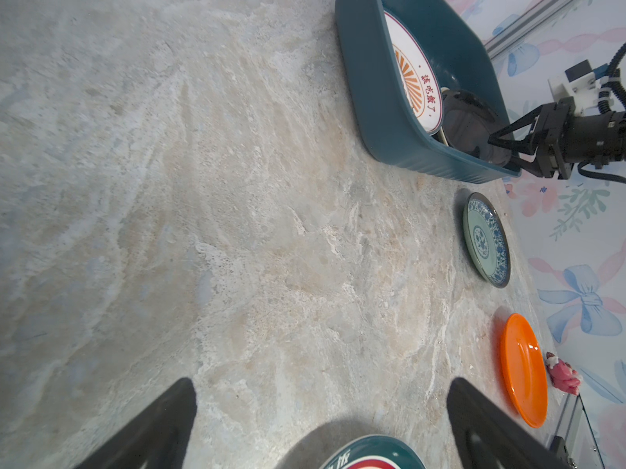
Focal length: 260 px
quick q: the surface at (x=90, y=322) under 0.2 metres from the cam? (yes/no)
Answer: Yes.
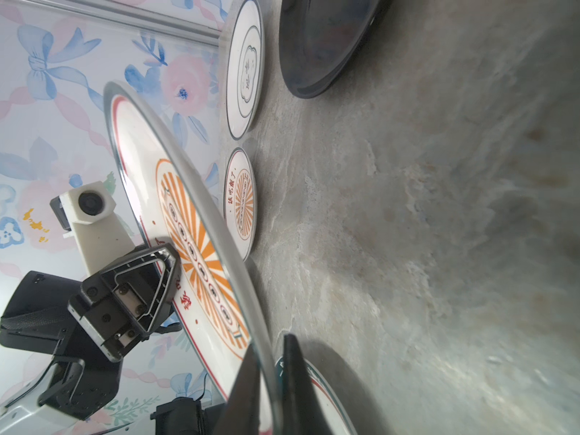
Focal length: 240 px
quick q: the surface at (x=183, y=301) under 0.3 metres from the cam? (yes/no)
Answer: Yes.
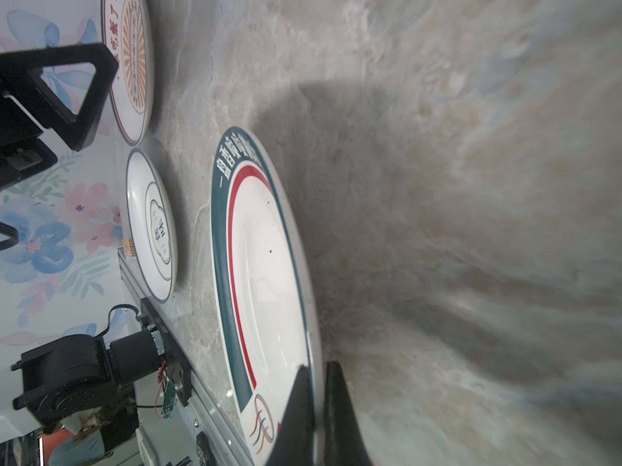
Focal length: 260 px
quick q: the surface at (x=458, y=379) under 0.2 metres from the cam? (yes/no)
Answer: Yes.
